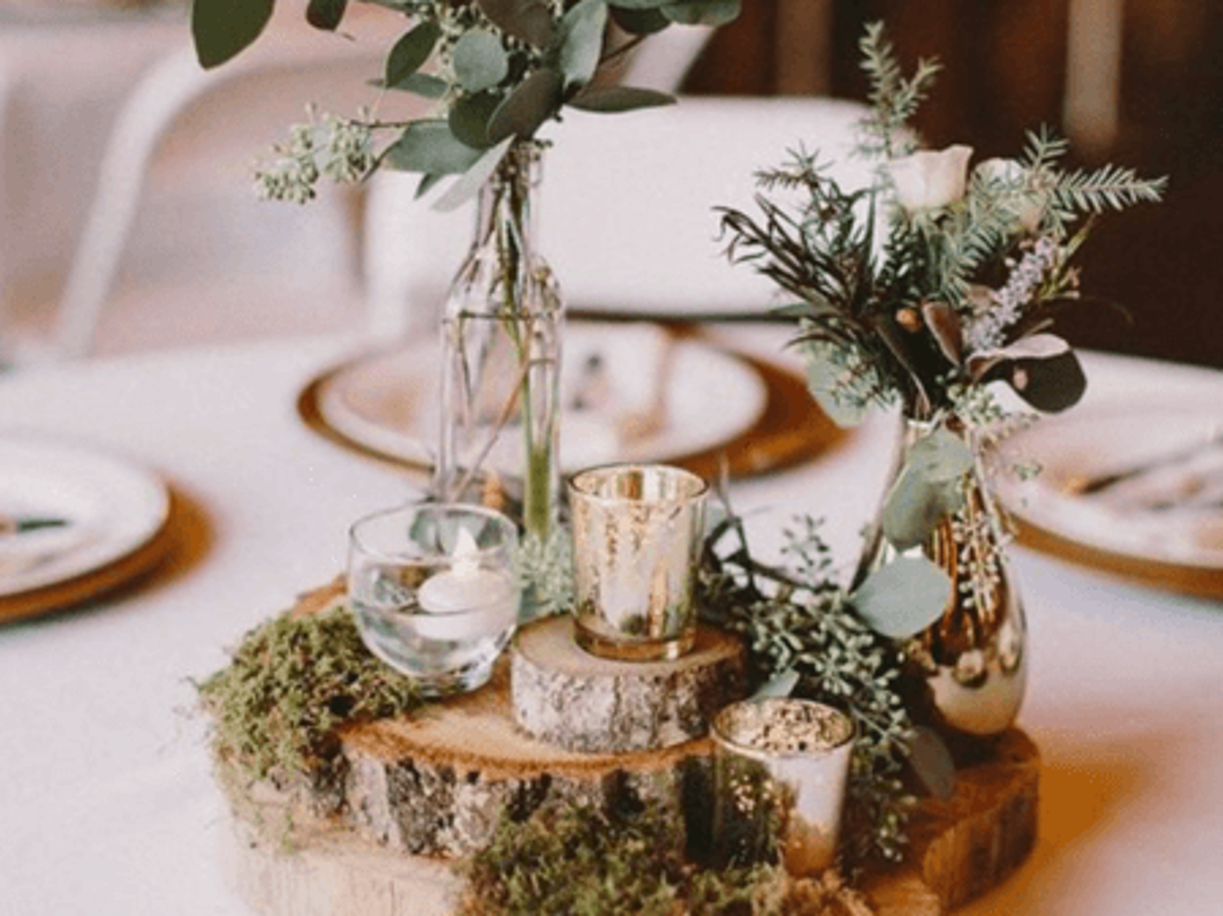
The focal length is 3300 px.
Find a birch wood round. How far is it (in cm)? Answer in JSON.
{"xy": [517, 773], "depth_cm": 134.1}
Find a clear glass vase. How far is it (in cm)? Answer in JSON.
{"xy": [504, 360], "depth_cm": 157.4}
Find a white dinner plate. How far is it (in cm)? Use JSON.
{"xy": [588, 398], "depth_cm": 199.0}
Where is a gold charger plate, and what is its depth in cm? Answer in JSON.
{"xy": [732, 452], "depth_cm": 185.2}
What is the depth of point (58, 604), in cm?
162.8
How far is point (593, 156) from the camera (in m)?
2.49
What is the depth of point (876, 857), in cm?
135.8
